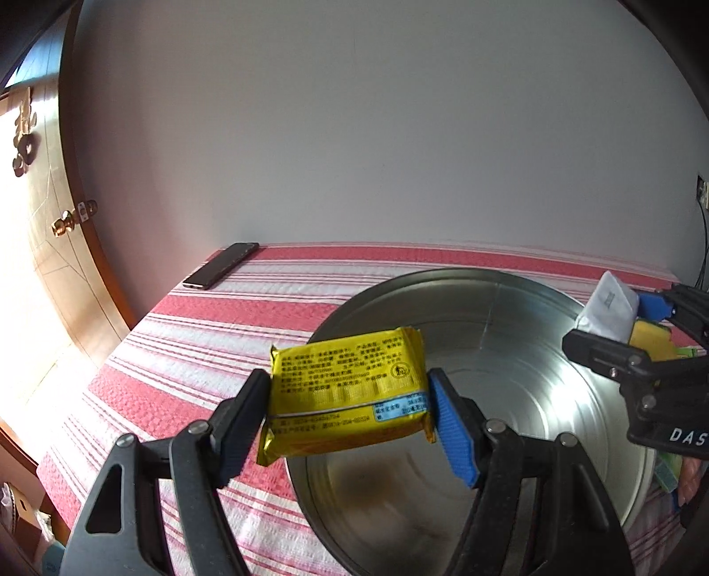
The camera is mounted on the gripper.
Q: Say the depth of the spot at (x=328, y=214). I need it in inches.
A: 16.8in
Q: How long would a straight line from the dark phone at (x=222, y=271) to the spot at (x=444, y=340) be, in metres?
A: 0.342m
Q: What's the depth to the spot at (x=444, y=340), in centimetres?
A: 22.9cm
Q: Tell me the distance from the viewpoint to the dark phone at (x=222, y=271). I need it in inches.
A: 15.6in
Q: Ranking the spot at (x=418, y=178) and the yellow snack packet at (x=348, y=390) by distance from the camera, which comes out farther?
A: the spot at (x=418, y=178)
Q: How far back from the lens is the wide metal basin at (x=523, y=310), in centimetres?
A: 21.0cm
